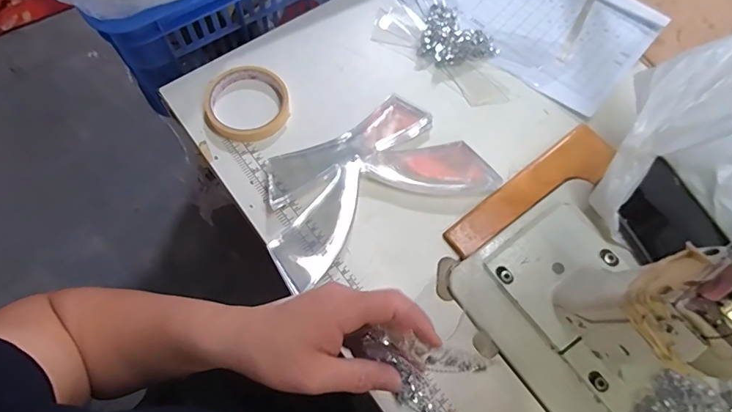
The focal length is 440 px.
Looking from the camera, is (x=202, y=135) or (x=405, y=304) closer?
(x=405, y=304)

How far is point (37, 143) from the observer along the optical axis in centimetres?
127.5

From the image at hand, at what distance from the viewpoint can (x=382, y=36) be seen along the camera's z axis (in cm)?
53.3

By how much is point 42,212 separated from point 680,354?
139.0 centimetres

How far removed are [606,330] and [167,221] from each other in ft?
3.54

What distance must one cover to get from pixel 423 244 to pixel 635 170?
0.633 ft

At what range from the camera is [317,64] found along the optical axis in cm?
50.7

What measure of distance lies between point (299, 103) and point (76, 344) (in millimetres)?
312

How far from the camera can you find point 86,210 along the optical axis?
3.877 ft

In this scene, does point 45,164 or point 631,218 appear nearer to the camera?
point 631,218

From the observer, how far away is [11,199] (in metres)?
1.19

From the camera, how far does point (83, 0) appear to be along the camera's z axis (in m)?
0.41

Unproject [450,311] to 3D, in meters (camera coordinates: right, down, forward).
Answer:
(0.079, 0.098, 0.418)

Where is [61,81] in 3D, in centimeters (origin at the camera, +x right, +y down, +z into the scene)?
(-95.3, -39.1, 133.7)

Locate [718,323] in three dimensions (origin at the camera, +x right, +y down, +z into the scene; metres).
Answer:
(0.184, 0.062, 0.244)

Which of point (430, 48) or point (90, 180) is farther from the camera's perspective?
point (90, 180)

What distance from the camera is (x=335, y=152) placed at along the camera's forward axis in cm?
45.7

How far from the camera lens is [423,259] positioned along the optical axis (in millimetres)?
435

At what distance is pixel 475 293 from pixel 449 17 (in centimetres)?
33.6

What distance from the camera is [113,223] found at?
1.17m

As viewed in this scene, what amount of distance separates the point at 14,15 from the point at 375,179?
1.60 meters

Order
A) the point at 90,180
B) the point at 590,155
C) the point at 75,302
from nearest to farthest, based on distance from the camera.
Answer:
the point at 75,302 < the point at 590,155 < the point at 90,180

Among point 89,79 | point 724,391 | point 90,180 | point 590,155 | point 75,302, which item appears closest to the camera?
point 75,302
